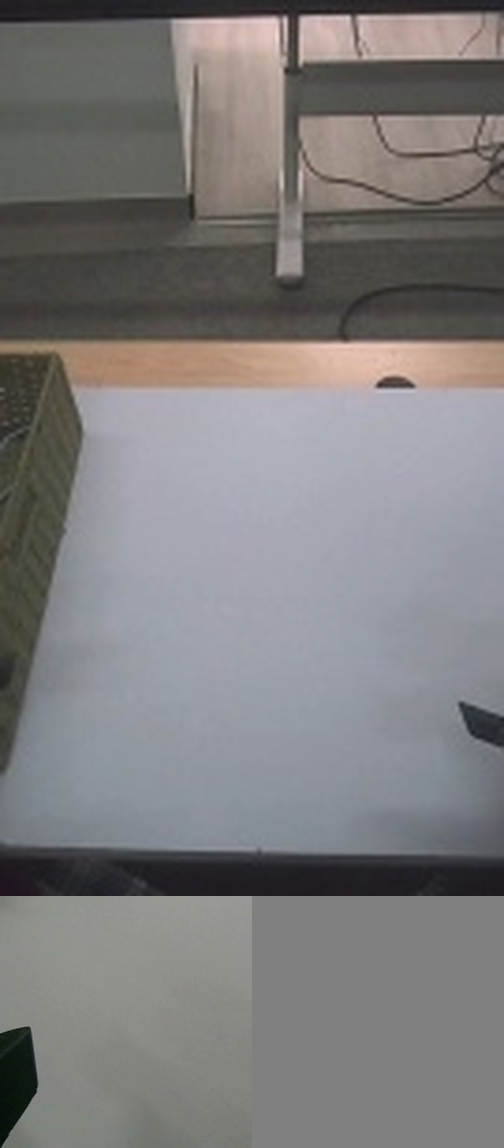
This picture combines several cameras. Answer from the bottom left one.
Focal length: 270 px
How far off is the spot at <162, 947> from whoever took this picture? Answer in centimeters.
I'd say 27.5 cm.
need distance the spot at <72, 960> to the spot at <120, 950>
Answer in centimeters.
~5.0 cm
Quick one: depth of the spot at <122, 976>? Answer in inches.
I'd estimate 10.3 in.
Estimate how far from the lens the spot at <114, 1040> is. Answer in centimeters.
That's 22.2 cm.
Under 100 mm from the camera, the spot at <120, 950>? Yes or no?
no
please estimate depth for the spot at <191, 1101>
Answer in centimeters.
Estimated at 18.4 cm.
